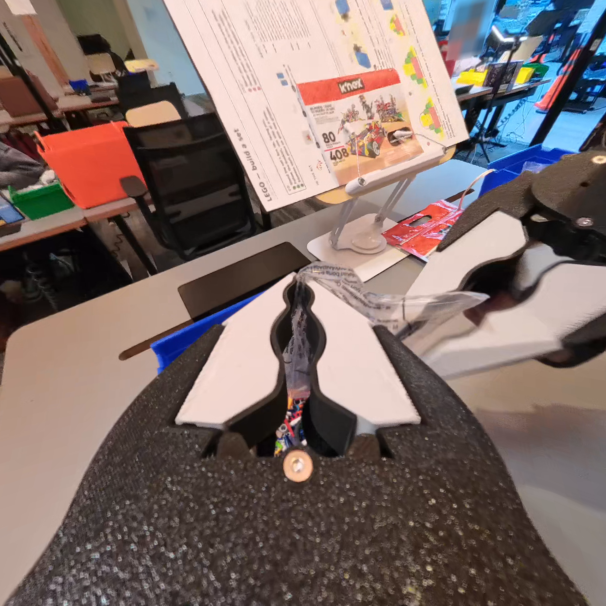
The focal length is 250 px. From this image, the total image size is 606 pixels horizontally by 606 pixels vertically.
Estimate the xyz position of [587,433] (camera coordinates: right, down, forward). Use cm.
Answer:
(33.3, 15.3, 29.8)

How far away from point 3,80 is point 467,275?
4262 mm

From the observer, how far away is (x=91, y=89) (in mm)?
3355

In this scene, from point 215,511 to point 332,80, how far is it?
1.614 ft

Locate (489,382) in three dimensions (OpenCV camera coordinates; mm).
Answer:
(252, 108, 343)

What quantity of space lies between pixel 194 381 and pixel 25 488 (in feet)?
1.307

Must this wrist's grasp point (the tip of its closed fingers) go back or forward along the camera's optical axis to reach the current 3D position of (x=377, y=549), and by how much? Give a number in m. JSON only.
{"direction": "back", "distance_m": 0.111}

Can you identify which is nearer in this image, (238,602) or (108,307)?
(238,602)

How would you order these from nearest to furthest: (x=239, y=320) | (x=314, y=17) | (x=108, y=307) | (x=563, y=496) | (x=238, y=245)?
(x=239, y=320) < (x=563, y=496) < (x=314, y=17) < (x=108, y=307) < (x=238, y=245)

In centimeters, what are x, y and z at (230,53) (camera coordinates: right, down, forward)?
(-9.1, -31.6, 32.2)

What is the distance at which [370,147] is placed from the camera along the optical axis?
0.395 metres

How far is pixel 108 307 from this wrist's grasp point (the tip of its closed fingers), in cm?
47.9

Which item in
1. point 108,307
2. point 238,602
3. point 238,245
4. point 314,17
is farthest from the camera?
point 238,245

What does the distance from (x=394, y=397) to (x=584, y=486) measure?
0.373 meters

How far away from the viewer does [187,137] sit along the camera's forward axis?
1016 millimetres

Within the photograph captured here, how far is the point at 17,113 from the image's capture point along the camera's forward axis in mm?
2542

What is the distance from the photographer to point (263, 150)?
0.333m

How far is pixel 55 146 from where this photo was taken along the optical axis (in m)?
1.273

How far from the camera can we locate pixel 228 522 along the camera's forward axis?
0.044 metres

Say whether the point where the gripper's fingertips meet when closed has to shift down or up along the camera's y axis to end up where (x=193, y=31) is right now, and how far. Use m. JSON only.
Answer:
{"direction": "up", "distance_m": 0.313}

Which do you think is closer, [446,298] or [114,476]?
[114,476]

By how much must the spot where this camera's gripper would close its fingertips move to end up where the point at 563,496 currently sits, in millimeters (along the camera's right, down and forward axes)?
(268, 214, 109)

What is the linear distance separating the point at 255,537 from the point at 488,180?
0.753 meters

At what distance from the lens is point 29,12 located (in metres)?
3.655

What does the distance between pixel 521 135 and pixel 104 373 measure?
528.3cm

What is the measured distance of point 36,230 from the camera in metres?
1.219

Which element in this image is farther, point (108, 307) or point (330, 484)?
point (108, 307)
